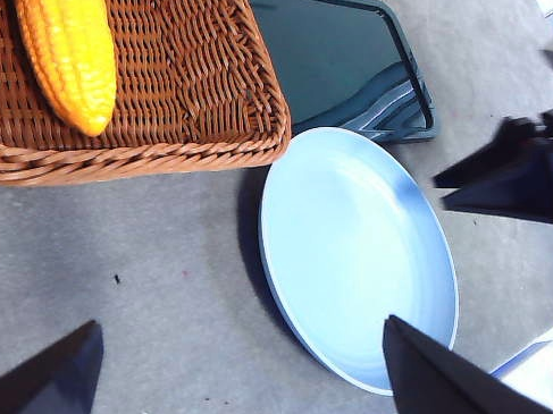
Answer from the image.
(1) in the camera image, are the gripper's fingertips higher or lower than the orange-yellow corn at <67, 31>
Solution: In the camera image, the gripper's fingertips appear lower than the orange-yellow corn at <67, 31>.
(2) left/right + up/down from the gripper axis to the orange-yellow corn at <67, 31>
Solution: Go 9.0 centimetres left and 6.3 centimetres up.
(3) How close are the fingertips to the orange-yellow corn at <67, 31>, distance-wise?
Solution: 20.3 centimetres.
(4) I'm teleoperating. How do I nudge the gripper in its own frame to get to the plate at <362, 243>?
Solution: Move 9.4 centimetres right, 10.2 centimetres down and 27.7 centimetres forward.
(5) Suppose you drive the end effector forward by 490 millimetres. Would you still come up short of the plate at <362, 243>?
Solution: No.
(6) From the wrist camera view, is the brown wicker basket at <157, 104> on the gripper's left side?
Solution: Yes.
